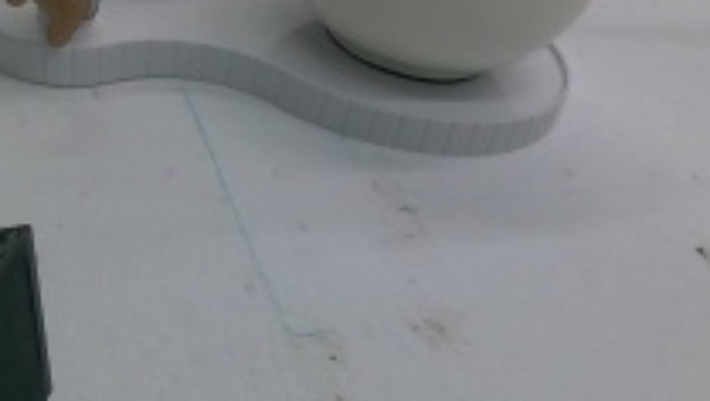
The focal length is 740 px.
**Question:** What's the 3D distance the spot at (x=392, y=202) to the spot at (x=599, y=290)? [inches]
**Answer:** 2.9 inches

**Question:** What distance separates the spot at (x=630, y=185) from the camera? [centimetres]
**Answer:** 30.5 centimetres

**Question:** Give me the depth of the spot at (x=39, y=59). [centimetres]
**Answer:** 25.6 centimetres

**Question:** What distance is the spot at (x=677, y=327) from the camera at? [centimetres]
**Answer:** 23.8 centimetres

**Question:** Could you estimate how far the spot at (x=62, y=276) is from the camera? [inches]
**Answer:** 7.5 inches

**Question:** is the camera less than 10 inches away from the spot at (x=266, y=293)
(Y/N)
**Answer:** Y

